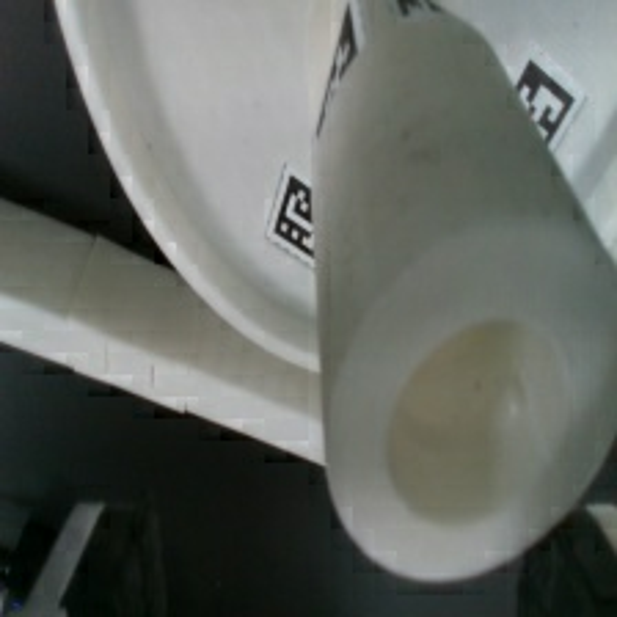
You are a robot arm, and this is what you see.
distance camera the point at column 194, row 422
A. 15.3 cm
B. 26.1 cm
B

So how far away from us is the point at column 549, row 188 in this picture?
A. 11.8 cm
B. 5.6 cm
B

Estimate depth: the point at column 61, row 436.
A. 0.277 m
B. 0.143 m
A

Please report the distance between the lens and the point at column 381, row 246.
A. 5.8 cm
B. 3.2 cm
A

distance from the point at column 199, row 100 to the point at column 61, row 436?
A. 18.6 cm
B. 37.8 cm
A

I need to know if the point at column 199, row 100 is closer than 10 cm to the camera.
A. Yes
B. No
B

